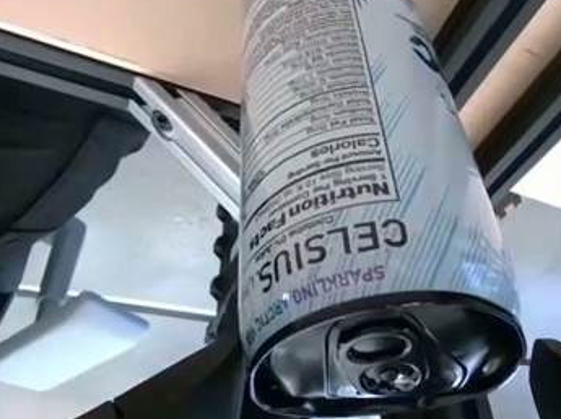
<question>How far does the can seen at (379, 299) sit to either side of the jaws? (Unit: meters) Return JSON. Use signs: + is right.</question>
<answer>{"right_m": -0.004}</answer>
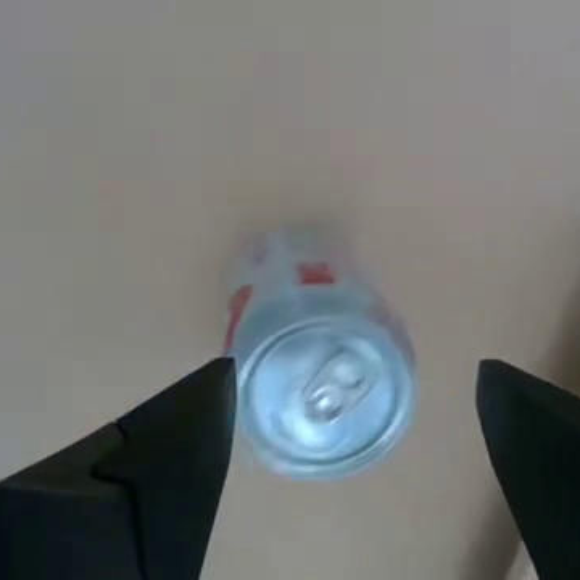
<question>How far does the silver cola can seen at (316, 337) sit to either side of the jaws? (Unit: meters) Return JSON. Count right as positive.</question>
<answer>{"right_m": -0.009}</answer>
